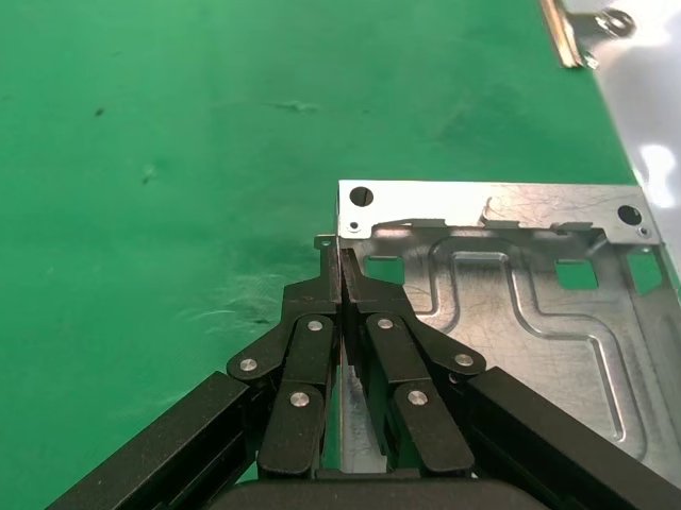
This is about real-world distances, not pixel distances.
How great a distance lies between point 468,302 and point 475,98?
0.159m

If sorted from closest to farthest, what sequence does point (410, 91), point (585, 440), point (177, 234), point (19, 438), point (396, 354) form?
point (585, 440)
point (396, 354)
point (19, 438)
point (177, 234)
point (410, 91)

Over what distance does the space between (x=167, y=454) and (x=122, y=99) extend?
0.647 feet

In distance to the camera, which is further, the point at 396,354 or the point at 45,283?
the point at 45,283

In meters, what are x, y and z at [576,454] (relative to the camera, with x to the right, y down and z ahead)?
(0.039, 0.033, 0.078)

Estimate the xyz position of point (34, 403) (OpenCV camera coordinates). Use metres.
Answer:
(-0.115, 0.056, 0.166)

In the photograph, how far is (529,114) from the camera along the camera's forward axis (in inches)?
11.41

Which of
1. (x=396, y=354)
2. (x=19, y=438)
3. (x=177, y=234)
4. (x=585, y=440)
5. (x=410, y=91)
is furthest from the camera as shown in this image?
(x=410, y=91)

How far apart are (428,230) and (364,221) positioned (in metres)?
0.025

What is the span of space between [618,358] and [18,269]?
0.754 feet

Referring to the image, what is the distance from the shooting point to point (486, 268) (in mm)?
179

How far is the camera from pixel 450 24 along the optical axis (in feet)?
0.984

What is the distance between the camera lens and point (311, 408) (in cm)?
8.6

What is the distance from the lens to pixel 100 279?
0.616ft

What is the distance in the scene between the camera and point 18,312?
0.175 meters

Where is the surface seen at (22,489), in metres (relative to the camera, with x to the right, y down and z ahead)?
(-0.113, 0.083, 0.156)

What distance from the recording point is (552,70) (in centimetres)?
30.9

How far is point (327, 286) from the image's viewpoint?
0.456 ft

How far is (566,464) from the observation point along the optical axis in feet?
0.255

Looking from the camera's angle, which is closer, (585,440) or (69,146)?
(585,440)

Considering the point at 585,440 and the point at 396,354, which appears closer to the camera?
the point at 585,440

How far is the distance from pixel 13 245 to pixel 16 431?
0.242 feet

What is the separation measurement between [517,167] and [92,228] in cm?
22.6
